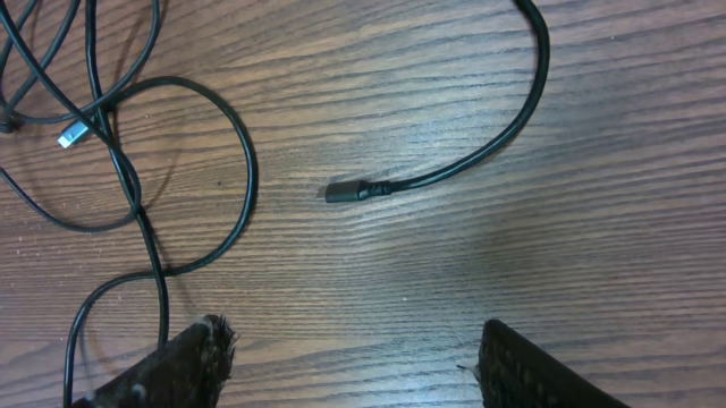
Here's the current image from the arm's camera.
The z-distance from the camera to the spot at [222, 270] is twenty-three centimetres.
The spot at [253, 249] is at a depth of twenty-two centimetres.
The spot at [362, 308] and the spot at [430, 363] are five centimetres apart.
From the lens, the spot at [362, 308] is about twenty centimetres away.
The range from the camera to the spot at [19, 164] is twenty-six centimetres.
